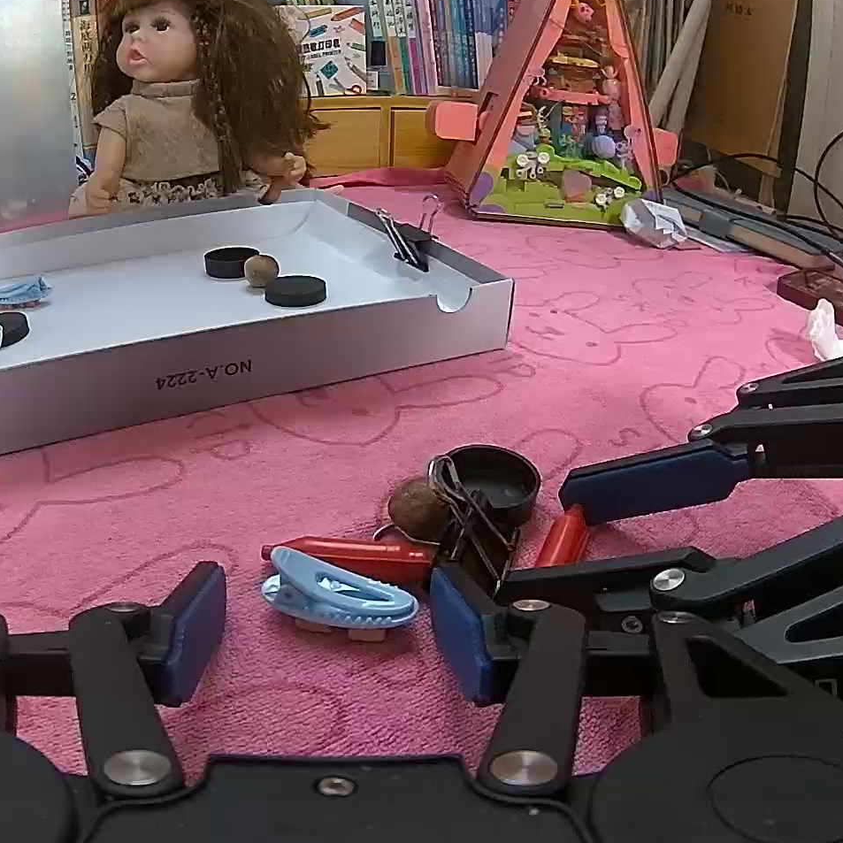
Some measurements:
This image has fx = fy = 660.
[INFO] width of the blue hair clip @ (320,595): 16 millimetres
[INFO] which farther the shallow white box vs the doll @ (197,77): the doll
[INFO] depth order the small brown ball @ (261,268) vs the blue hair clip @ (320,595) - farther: the small brown ball
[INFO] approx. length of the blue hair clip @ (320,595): 36 millimetres
